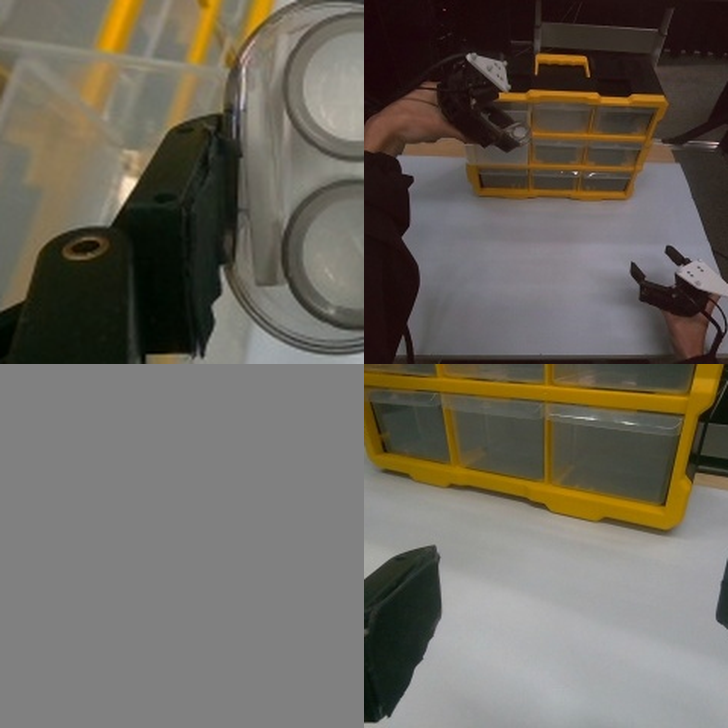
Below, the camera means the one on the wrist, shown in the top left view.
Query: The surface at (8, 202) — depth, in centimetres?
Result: ~16.6 centimetres
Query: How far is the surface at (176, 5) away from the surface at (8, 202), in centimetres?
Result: ~17.2 centimetres
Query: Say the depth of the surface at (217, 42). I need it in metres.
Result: ~0.357 metres
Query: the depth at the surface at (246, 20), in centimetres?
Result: ~43.1 centimetres
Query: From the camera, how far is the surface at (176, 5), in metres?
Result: ~0.295 metres
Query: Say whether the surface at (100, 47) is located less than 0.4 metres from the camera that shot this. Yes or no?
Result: yes
